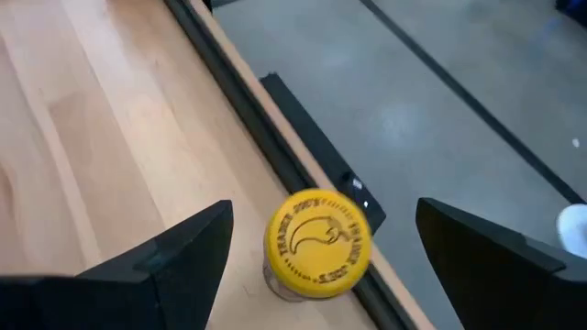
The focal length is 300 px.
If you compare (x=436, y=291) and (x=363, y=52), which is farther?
(x=363, y=52)

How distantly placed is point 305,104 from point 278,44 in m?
0.378

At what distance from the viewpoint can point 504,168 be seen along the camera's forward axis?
4.340ft

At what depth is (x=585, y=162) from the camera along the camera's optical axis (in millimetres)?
1386

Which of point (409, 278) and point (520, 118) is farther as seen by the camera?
point (520, 118)

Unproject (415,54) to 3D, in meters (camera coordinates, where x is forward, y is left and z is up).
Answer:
(1.560, -0.648, 0.577)

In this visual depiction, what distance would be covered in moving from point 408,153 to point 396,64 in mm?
511

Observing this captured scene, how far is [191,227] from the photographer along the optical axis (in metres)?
0.081

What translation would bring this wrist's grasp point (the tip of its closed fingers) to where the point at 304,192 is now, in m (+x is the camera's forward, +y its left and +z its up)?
(0.035, 0.005, 0.005)

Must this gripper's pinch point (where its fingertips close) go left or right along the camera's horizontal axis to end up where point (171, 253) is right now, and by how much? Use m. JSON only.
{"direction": "left", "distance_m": 0.038}

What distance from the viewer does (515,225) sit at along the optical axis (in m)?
1.213

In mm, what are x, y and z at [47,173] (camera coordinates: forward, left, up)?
(245, 203, -8)

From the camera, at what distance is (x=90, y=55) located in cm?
30.3

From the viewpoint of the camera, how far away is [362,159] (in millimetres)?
1259

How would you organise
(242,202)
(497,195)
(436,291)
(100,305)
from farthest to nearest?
(497,195) → (436,291) → (242,202) → (100,305)

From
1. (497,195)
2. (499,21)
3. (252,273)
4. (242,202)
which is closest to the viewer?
(252,273)

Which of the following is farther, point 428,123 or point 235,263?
point 428,123

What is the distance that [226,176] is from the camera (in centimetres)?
26.0

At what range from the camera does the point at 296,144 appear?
0.867ft

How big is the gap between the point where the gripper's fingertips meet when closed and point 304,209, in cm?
3.2

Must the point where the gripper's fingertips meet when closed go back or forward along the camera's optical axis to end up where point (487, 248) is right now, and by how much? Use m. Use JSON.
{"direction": "back", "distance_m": 0.037}

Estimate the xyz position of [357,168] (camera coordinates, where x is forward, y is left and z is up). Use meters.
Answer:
(1.242, -0.272, -0.017)

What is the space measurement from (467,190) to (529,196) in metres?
0.288

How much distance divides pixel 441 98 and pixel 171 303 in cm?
161.9

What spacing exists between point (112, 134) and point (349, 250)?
23.9 centimetres

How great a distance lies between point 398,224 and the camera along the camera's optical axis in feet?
3.811

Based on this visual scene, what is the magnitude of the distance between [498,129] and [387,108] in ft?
1.795
